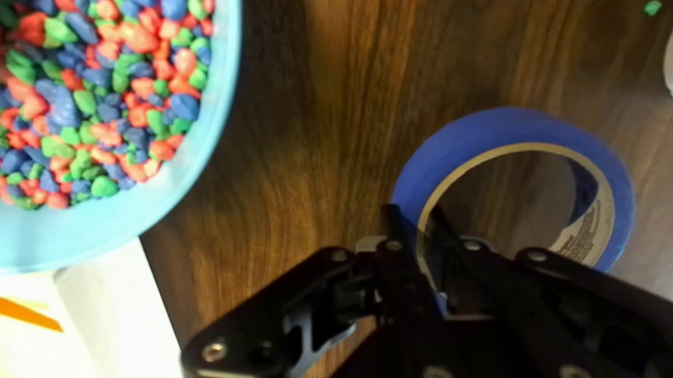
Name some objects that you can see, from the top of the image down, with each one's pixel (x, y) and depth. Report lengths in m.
small green pebble: [57, 28], 0.114 m
small green pebble: [184, 37], 0.115 m
small green pebble: [13, 55], 0.118 m
small green pebble: [27, 74], 0.119 m
small green pebble: [197, 80], 0.120 m
small green pebble: [120, 81], 0.120 m
small green pebble: [161, 86], 0.119 m
small green pebble: [84, 100], 0.121 m
small green pebble: [180, 125], 0.125 m
small green pebble: [70, 135], 0.126 m
small green pebble: [85, 137], 0.127 m
small green pebble: [35, 172], 0.136 m
small green pebble: [91, 172], 0.135 m
small green pebble: [102, 186], 0.137 m
small green pebble: [24, 202], 0.140 m
light blue bowl: [45, 238], 0.134 m

